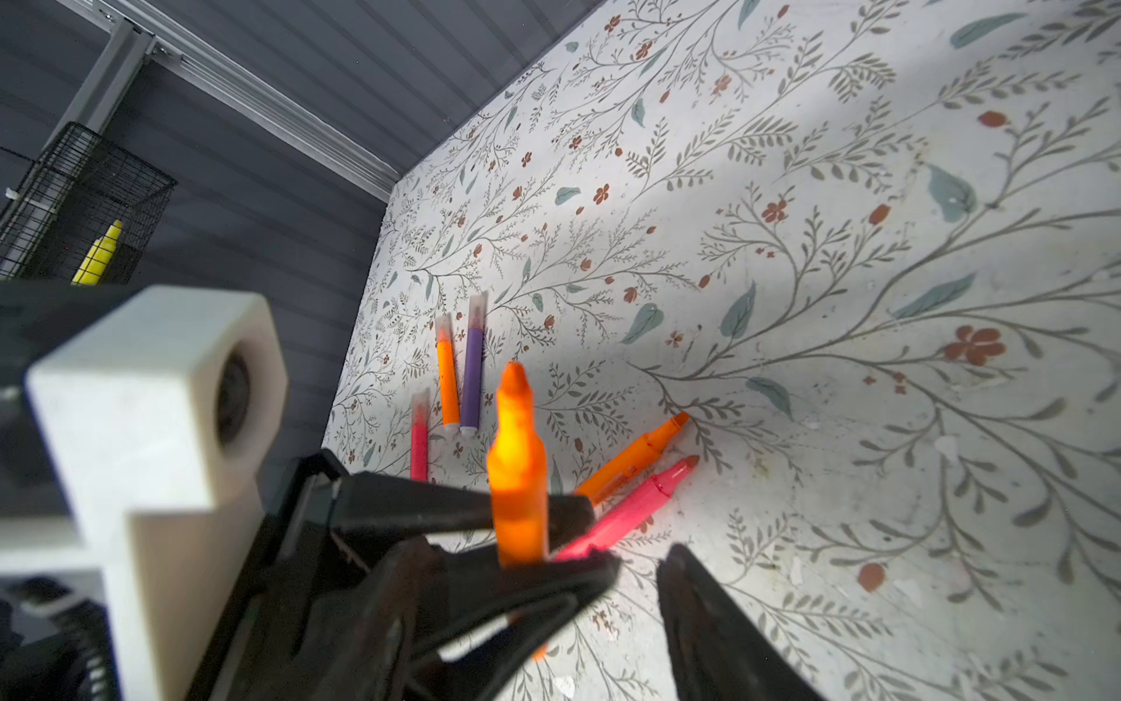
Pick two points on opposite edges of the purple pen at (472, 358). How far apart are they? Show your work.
Actual size ≈ 13.3 cm
Edges: (468, 436), (477, 295)
Size in the image = √((477 - 468)² + (436 - 295)²) = 141 px
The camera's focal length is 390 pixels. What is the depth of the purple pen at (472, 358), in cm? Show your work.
Depth = focal length · actual size / size in the image = 390 · 13.3 / 141 = 36.8 cm
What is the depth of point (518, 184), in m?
0.432
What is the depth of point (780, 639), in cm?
16.8
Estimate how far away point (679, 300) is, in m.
0.250
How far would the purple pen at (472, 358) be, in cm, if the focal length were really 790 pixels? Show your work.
Depth = focal length · actual size / size in the image = 790 · 13.3 / 141 = 74.5 cm
